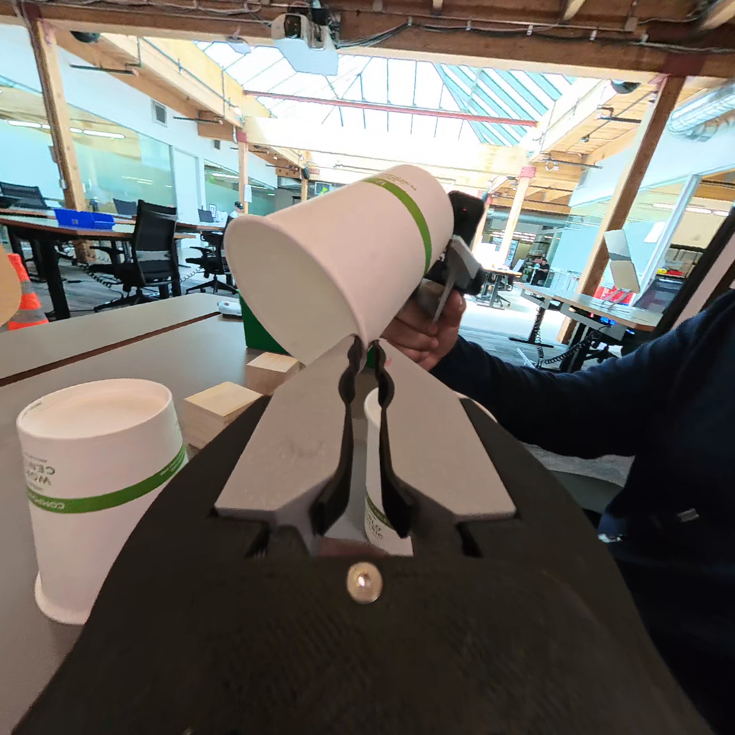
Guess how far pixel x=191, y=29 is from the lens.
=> Somewhere near 357.7 centimeters.
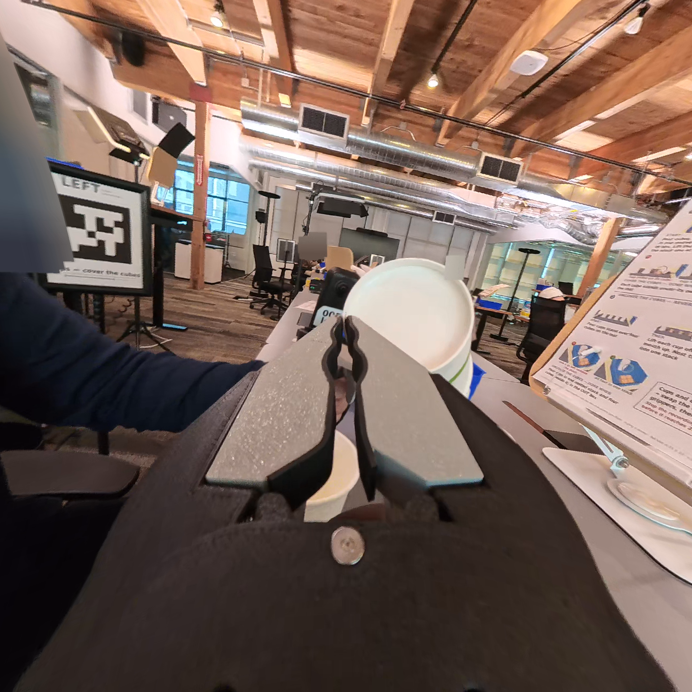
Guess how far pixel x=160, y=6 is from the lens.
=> Somewhere near 309.4 centimeters.
